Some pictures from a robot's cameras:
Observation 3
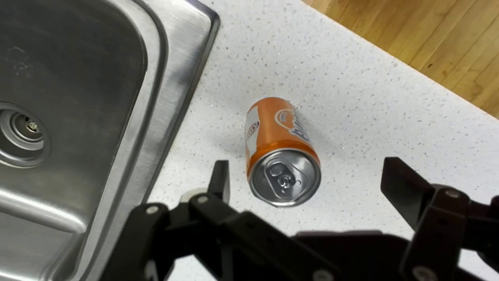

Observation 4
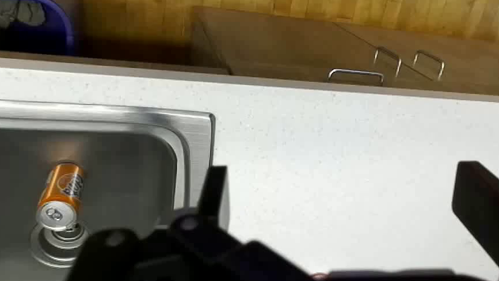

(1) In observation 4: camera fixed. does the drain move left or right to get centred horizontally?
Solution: right
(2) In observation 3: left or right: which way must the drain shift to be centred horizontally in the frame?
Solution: right
